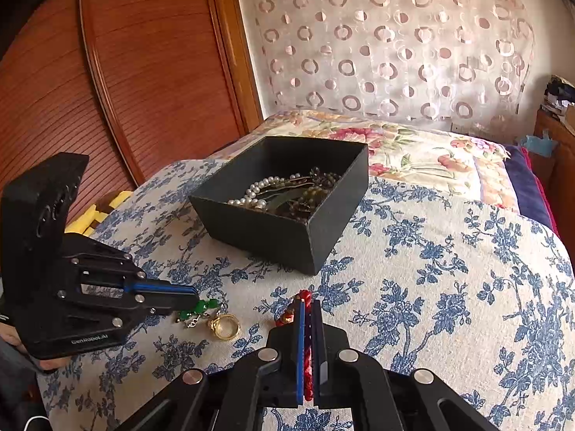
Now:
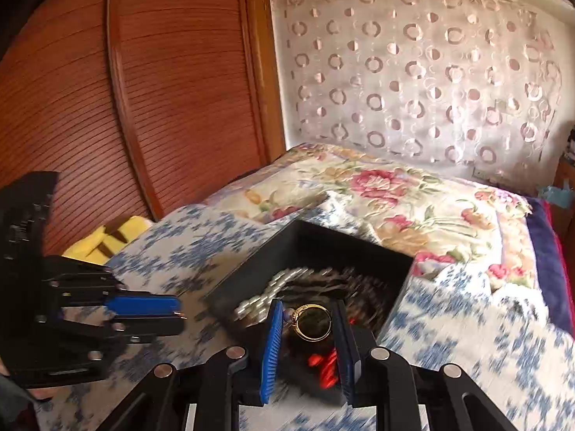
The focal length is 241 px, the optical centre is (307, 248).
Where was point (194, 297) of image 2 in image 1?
[183, 219]
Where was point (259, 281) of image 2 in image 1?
[238, 188]
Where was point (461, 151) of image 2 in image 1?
[437, 107]
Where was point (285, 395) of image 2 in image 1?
[263, 273]
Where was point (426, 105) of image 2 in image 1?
[398, 66]
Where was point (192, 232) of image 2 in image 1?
[178, 179]
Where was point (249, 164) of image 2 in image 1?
[228, 136]
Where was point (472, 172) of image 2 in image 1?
[451, 128]
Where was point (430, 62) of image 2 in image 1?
[398, 25]
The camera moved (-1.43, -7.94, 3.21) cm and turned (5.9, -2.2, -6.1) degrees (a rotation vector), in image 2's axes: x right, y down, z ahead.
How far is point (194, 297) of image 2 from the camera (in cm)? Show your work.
In image 1: (183, 219)
Lens distortion: too large to triangulate
Estimated depth ~ 25.2 cm
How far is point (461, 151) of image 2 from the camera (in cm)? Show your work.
In image 1: (437, 107)
Lens distortion: too large to triangulate
Estimated depth ~ 148.1 cm
